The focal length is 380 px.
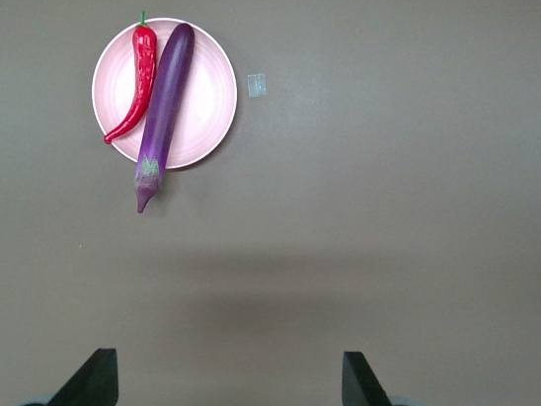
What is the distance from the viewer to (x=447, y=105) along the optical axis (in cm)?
53.6

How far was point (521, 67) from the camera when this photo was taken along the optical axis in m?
0.531

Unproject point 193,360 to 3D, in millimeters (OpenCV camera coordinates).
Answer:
(-119, 241, 575)

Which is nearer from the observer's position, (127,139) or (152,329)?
(127,139)

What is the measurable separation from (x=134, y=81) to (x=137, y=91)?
0.024m

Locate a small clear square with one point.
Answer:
(255, 85)

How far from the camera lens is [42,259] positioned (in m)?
0.564

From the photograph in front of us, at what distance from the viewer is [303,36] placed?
53.1 cm

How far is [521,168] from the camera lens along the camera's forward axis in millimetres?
543

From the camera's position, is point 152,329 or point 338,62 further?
point 152,329

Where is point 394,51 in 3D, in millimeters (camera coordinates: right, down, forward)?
(168, -206, 531)

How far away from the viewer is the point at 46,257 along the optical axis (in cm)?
56.4

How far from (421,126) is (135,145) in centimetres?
39.9

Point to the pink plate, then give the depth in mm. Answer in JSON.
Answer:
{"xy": [208, 81], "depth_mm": 529}

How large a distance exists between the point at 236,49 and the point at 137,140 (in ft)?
0.614

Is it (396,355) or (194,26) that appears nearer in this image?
(194,26)

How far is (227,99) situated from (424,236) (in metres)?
0.338

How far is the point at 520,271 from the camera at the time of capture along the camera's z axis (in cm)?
55.6

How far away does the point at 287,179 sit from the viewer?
54.9 cm
